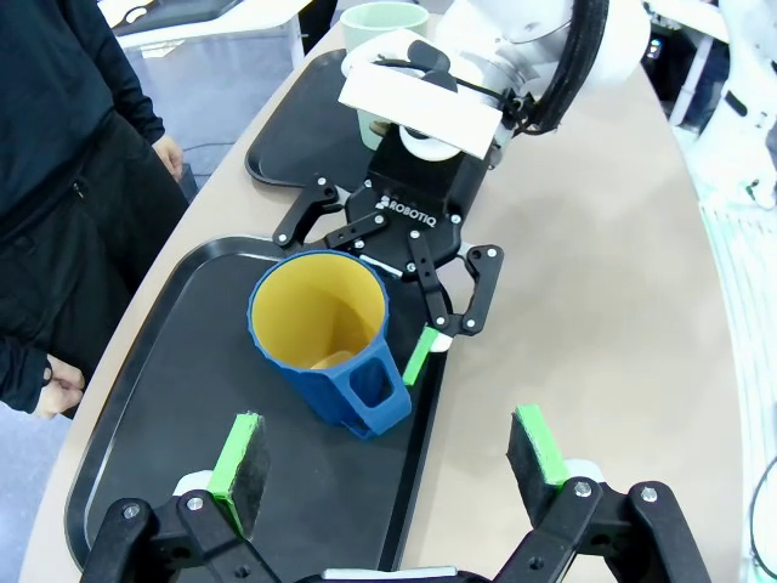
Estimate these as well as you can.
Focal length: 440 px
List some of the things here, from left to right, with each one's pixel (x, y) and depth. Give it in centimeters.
- black tray: [310, 134]; 52.1 cm
- blue mug: [321, 317]; 30.2 cm
- black tray: [333, 498]; 28.9 cm
- light green cup: [361, 23]; 39.7 cm

